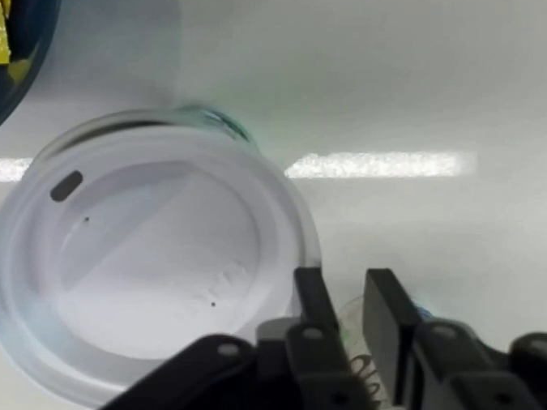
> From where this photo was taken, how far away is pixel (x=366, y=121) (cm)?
28.2cm
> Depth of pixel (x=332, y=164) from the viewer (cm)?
28.9cm
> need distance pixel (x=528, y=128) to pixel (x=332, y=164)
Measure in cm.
9.0cm
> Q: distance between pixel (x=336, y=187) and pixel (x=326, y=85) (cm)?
4.9cm
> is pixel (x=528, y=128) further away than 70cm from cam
no
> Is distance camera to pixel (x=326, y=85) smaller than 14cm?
no
